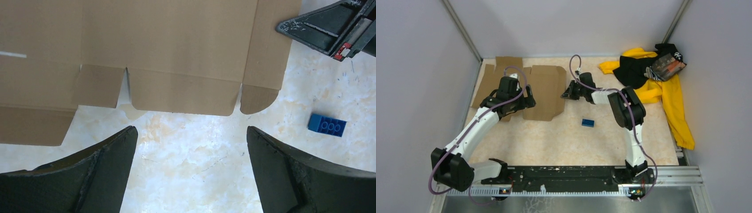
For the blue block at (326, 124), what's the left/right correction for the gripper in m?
right by 0.250
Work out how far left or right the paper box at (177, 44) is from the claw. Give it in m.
left by 0.020
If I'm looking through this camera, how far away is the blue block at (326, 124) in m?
0.349
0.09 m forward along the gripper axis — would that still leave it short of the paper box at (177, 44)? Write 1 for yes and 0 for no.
1
